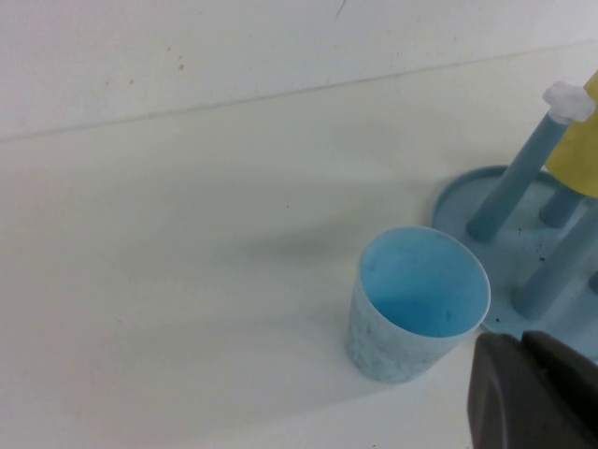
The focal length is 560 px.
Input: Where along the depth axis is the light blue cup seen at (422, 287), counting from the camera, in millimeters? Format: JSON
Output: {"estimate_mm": 373}
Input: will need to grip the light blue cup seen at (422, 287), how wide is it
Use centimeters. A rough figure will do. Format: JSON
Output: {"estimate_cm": 8}
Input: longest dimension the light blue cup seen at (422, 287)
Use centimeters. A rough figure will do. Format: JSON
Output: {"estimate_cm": 11}
